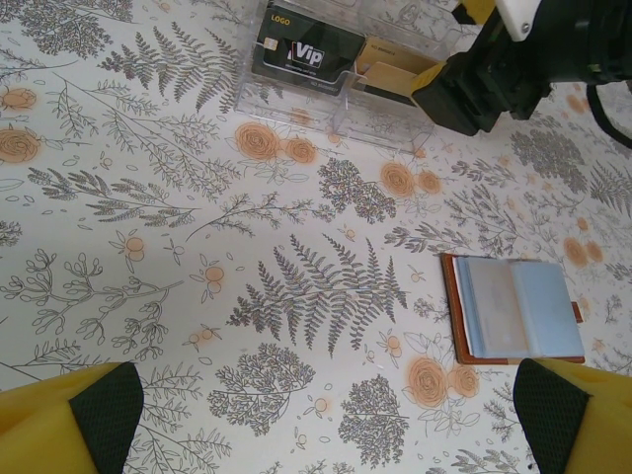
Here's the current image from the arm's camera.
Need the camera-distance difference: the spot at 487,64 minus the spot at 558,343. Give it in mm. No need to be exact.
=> -137 millimetres
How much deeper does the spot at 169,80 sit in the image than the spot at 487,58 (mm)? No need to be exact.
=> 91 millimetres
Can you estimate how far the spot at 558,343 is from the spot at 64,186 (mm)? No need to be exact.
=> 446 millimetres
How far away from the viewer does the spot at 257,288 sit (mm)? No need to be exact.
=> 290 millimetres
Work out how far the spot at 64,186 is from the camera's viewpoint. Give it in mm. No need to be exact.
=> 262 millimetres
